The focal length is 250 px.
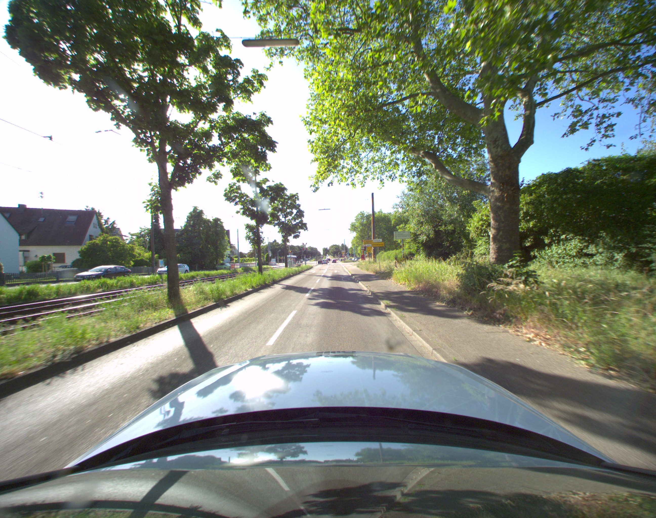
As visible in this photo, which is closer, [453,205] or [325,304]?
[325,304]

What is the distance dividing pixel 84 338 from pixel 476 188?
9.77 metres

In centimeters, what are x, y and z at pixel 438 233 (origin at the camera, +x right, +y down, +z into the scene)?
(1002, -228, 2321)

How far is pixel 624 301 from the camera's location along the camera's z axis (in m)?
4.41

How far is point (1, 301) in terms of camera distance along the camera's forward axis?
9830 mm

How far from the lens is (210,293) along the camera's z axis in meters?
9.11

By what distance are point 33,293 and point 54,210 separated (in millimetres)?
39448

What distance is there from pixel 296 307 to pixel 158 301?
4.31 m

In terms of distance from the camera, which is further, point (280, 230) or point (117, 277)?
point (280, 230)

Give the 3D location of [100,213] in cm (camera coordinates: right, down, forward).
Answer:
(-4385, -814, 4634)

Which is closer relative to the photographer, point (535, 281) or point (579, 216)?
point (535, 281)

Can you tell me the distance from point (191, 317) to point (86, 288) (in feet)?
38.3

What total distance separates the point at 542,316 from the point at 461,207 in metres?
19.6

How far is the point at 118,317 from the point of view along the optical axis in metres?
6.37

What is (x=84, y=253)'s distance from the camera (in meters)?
28.7

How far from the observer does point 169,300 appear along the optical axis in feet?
26.1

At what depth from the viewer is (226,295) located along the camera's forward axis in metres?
9.90

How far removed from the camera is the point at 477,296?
6.09 metres

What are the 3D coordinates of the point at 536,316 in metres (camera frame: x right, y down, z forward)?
(3.61, 1.03, 4.35)

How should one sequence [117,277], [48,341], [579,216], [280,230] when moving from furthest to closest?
[280,230], [117,277], [579,216], [48,341]

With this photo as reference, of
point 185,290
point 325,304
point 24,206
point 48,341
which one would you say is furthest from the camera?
point 24,206

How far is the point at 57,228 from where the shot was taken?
35.2 m

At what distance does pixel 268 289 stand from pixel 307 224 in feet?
50.5
